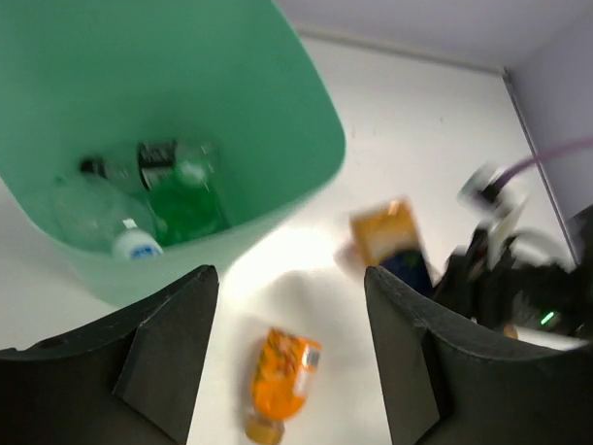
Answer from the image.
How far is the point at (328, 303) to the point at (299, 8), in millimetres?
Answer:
about 498 millimetres
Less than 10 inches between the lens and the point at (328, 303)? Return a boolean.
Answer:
false
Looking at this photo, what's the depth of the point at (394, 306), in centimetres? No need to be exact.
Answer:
about 10 centimetres
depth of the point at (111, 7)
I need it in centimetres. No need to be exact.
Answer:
about 29 centimetres
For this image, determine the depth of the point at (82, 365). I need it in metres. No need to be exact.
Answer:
about 0.06 metres
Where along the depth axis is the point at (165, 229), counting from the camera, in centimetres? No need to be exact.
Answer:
about 43 centimetres
